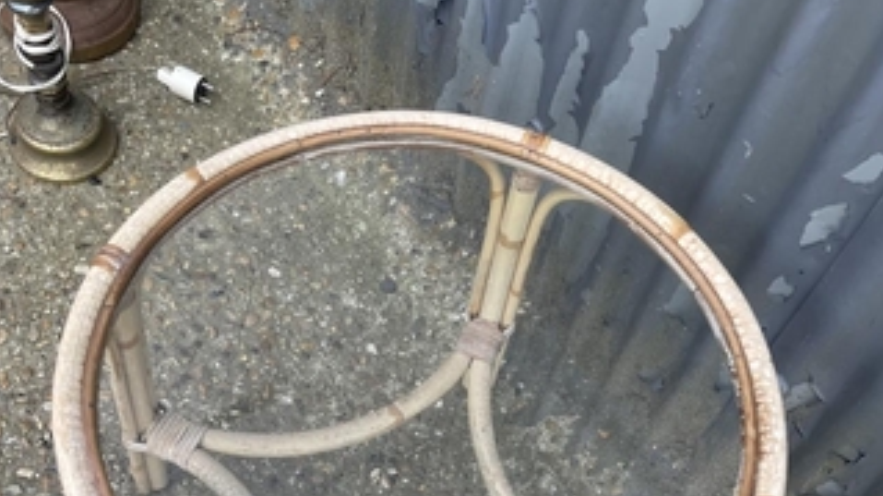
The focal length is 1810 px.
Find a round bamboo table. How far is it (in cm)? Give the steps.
Pixel: (413, 439)
Edge pixels: (53, 389), (779, 494)
Size in pixels = √((779 − 53)² + (494 − 389)²) = 734 px
Real size ≈ 65.6 cm
Depth = focal length × real size / size in pixels = 1810 × 65.6 / 734 = 161.8 cm
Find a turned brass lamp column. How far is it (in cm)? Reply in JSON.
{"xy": [37, 37], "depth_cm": 194.7}
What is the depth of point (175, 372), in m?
1.627
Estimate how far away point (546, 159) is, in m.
1.554
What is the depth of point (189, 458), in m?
1.614
